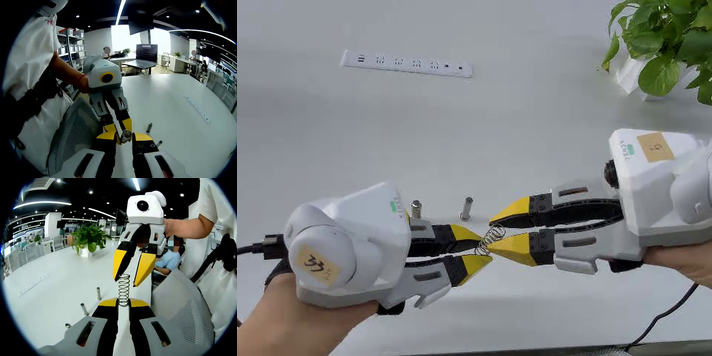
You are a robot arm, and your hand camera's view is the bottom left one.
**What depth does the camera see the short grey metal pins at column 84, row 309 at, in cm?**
About 18.4 cm.

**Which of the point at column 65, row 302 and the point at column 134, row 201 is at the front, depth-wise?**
The point at column 134, row 201.

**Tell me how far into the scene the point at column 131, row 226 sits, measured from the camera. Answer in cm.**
About 15.3 cm.

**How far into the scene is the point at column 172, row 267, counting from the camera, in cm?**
About 82.6 cm.

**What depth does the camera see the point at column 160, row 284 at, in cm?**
About 31.9 cm.

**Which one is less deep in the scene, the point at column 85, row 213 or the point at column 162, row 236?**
The point at column 162, row 236.

